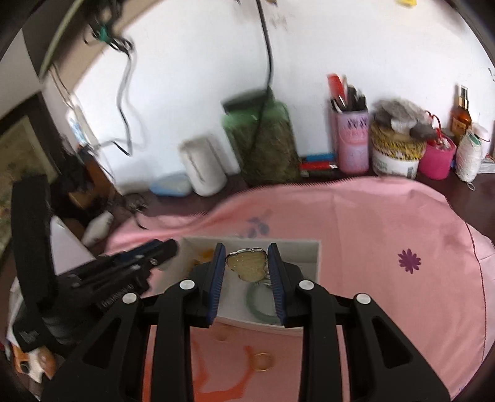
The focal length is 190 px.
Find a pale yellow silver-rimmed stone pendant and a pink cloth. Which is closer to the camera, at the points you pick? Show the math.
Pale yellow silver-rimmed stone pendant: pixel (246, 265), depth ≈ 12.6 cm
Pink cloth: pixel (387, 235), depth ≈ 19.7 cm
Depths: 12.6 < 19.7
Closer to the camera: pale yellow silver-rimmed stone pendant
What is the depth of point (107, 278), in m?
0.099
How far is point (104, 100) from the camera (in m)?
0.353
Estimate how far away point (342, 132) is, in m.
0.262
